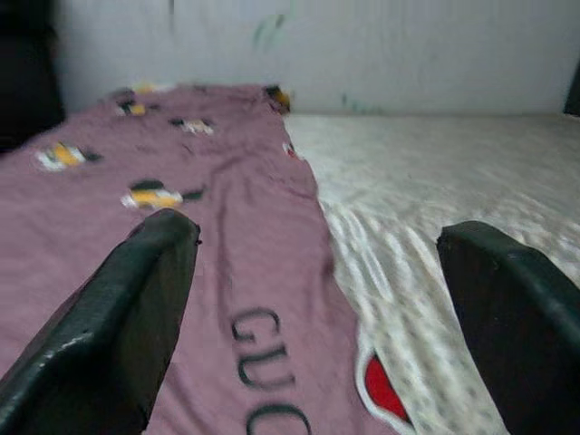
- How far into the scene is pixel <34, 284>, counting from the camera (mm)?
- Around 383 millimetres.
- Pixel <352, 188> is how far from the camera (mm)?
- 693 millimetres.
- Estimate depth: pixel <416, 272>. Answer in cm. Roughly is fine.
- Maybe 45 centimetres.
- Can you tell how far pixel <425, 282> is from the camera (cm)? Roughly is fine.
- 43 centimetres from the camera.
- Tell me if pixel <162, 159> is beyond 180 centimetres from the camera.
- no
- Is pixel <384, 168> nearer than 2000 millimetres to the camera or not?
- yes
